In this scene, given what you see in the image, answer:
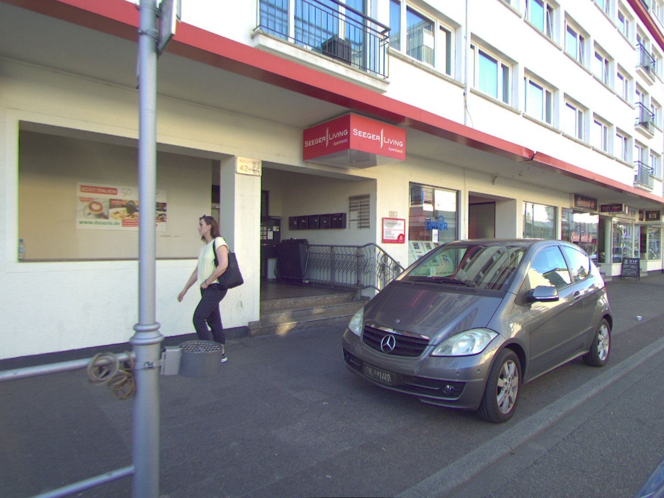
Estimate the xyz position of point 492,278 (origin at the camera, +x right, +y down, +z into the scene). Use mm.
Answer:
(1586, 281, 3982)

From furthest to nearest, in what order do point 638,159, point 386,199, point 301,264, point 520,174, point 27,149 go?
point 638,159, point 520,174, point 301,264, point 386,199, point 27,149

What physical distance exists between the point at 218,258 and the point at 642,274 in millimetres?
22558

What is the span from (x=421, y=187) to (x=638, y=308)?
5953 millimetres

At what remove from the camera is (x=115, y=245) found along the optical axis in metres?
7.15

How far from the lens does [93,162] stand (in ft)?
22.7

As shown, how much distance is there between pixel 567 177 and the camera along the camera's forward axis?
11.8 meters

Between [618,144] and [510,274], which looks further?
[618,144]

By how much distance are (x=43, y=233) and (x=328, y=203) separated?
17.4 feet

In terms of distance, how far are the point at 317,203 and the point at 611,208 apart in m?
13.3

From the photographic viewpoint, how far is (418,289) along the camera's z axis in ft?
13.8

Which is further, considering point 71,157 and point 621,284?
point 621,284

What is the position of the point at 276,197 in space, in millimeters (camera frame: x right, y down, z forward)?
(-1456, -1314, 10948)

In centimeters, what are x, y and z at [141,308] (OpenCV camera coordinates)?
(-248, 74, 552)

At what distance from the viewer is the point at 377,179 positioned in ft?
27.0

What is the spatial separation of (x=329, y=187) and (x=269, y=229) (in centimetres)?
209

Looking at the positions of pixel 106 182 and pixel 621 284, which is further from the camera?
pixel 621 284

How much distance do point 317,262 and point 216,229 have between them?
16.0 ft

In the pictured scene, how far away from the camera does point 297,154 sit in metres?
7.02

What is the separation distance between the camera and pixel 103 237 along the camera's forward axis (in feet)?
23.0

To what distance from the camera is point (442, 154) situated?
9034mm

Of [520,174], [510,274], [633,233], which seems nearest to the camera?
[510,274]

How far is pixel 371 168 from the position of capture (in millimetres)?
8073
